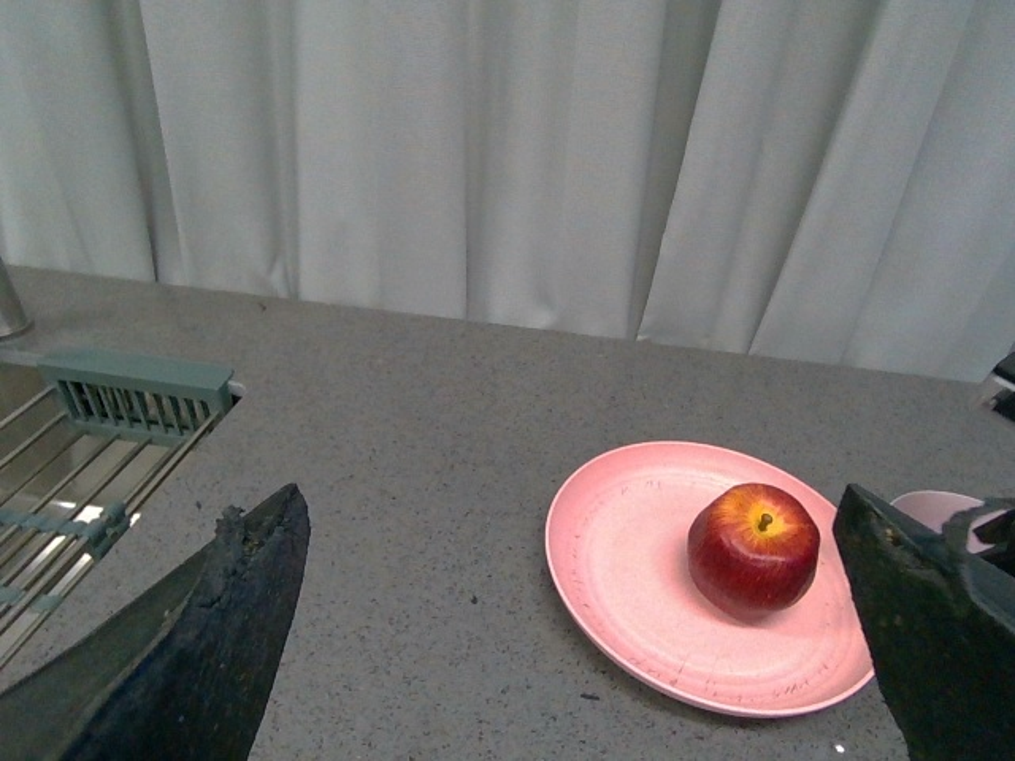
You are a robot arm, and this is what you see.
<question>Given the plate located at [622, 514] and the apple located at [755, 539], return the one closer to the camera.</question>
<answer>apple</answer>
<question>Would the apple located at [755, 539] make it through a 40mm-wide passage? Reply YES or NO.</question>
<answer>NO</answer>
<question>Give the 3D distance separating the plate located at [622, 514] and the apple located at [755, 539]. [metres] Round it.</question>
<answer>0.12</answer>
